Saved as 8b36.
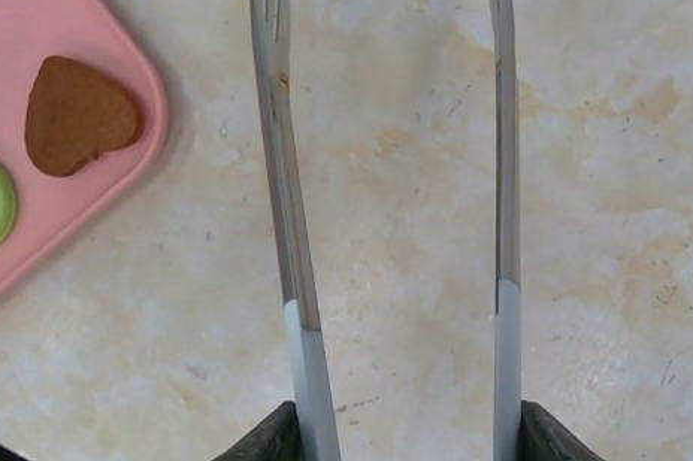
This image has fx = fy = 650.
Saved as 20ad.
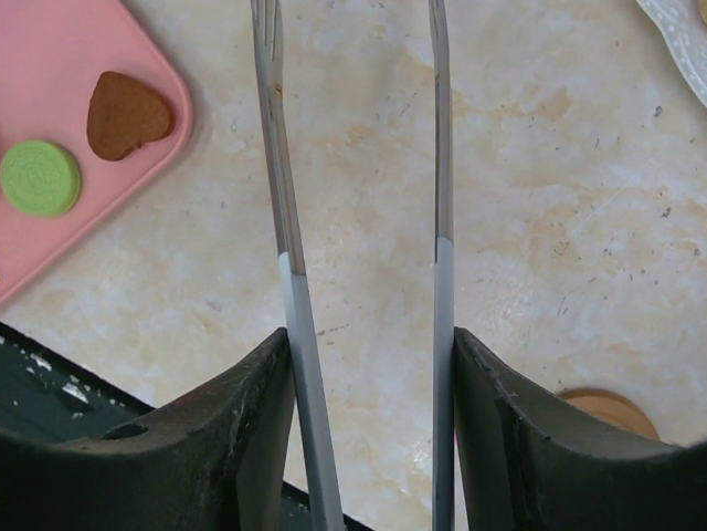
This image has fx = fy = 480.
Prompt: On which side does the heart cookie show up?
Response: left

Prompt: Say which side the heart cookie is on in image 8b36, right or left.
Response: left

